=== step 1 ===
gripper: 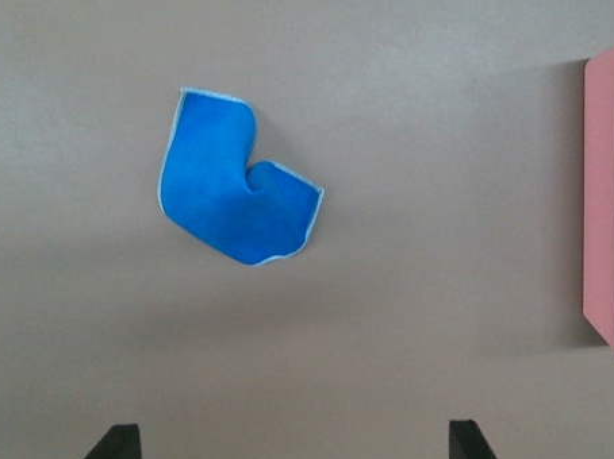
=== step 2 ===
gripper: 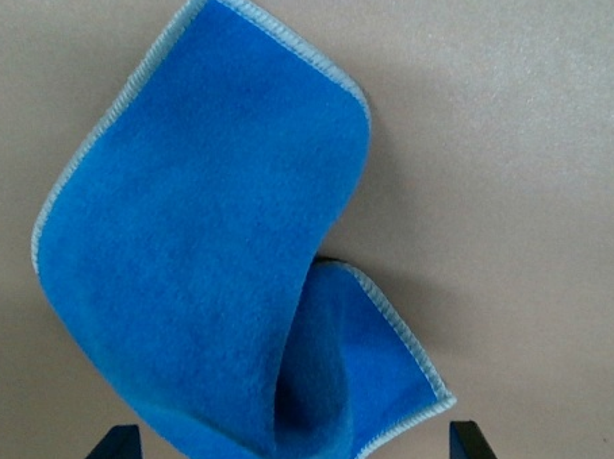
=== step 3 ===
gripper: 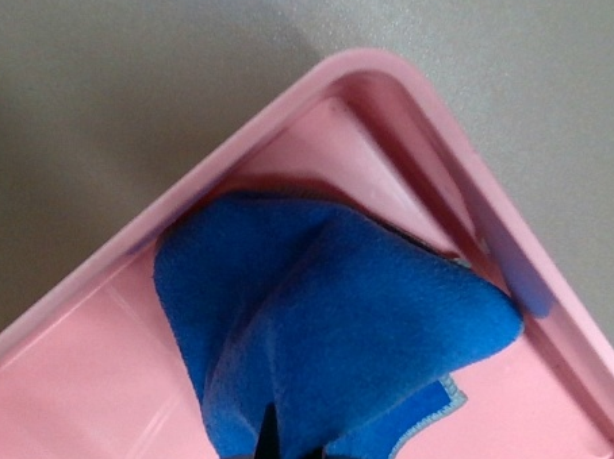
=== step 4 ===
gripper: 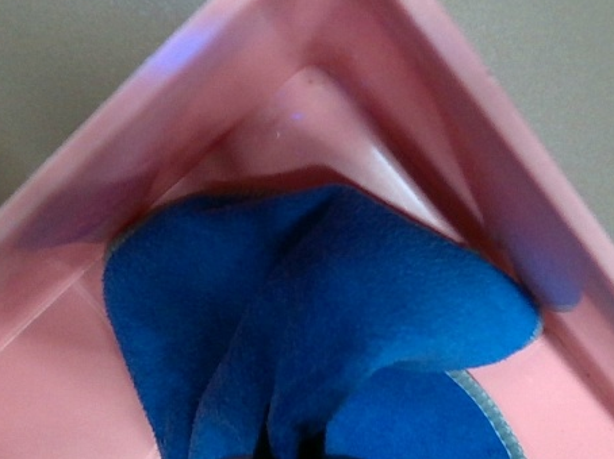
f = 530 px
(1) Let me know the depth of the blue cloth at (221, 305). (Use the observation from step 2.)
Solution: 6.1 inches
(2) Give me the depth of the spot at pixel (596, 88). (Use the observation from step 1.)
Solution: 20.5 inches
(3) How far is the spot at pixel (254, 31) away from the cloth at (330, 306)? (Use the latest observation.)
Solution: 2.9 inches
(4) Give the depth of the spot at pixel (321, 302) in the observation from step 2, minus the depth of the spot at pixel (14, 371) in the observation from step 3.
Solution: -1.3 inches
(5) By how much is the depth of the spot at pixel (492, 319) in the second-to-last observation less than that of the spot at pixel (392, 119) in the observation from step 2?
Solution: 1.7 inches
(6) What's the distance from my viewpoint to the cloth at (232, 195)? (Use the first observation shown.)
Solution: 21.3 inches
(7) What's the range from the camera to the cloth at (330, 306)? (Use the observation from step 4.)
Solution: 5.4 inches
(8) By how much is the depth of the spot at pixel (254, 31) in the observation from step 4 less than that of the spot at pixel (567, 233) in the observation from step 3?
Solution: 4.6 inches
